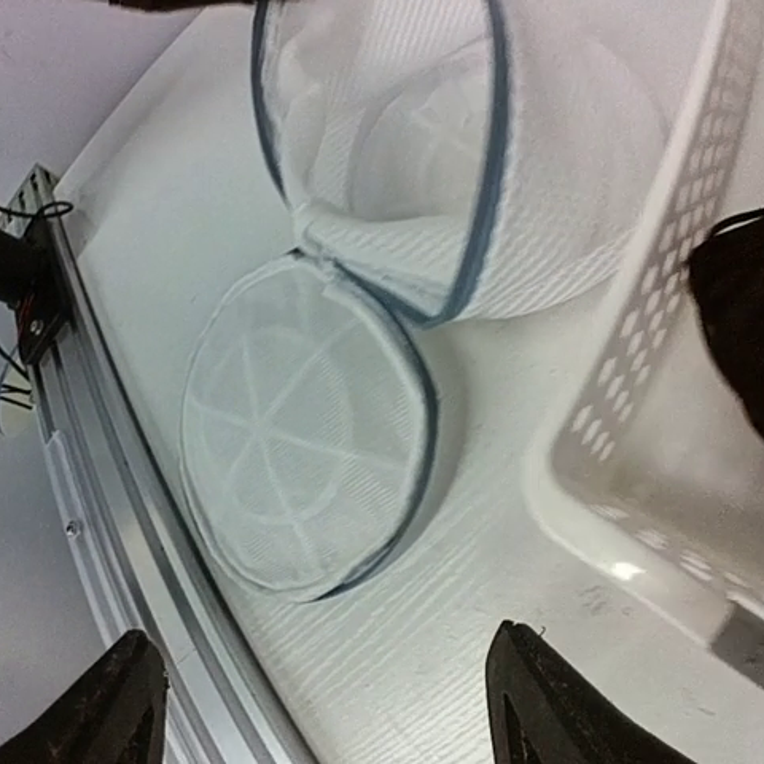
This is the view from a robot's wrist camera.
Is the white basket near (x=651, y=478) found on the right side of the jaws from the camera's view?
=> Yes.
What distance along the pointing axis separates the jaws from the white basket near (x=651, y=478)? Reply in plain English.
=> Projected onto the approach axis, the distance from the fingertips to the white basket near (x=651, y=478) comes to 0.080 m.
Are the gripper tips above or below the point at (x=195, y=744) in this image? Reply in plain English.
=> In the image, the gripper tips are above the point at (x=195, y=744).
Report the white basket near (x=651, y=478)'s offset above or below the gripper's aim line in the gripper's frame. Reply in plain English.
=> In gripper coordinates, the vertical correction needed to align with the white basket near (x=651, y=478) is 0.021 m down.
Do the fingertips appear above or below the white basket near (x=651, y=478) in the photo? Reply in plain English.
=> The fingertips appear below the white basket near (x=651, y=478) in the photo.
